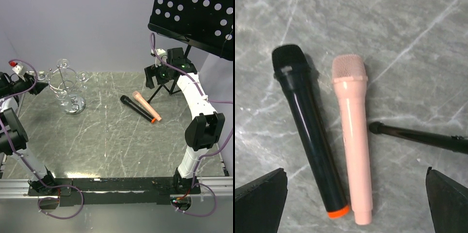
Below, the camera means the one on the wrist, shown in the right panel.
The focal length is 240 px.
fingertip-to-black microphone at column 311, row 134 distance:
18.9 centimeters
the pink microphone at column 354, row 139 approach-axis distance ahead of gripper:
13.0 centimeters
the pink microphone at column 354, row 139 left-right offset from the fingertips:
Left 0.9 centimeters
